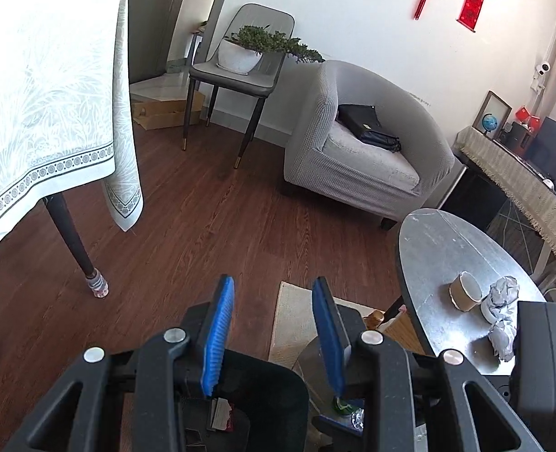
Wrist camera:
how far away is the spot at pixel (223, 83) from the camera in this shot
Around 112.1cm.

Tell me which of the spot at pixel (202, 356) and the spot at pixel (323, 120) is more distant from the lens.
The spot at pixel (323, 120).

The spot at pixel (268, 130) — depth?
Around 169.4cm.

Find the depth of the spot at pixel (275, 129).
Around 168.3cm.

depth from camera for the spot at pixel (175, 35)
Around 210.0cm.

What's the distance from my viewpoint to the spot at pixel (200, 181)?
Around 119.0cm.

